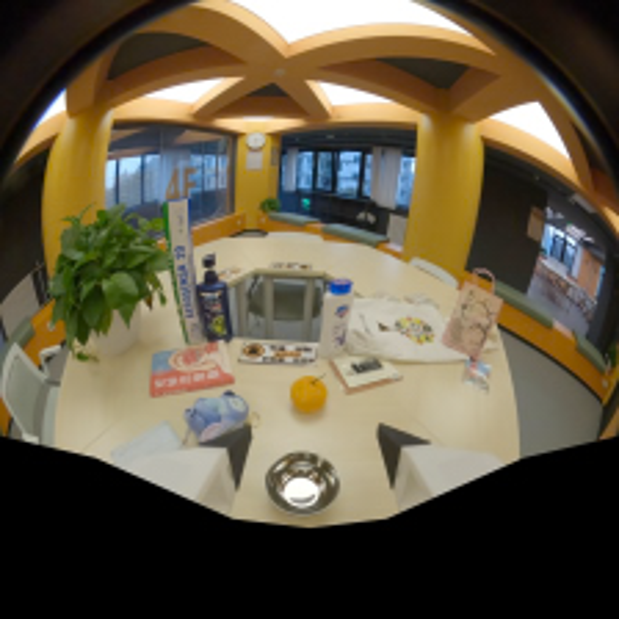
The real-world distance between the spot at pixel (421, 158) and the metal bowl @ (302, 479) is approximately 3046 millimetres.
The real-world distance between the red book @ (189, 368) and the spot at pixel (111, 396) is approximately 233 millimetres.
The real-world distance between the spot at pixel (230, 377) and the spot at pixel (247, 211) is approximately 4761 millimetres.
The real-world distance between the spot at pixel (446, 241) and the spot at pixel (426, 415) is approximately 2603 millimetres.
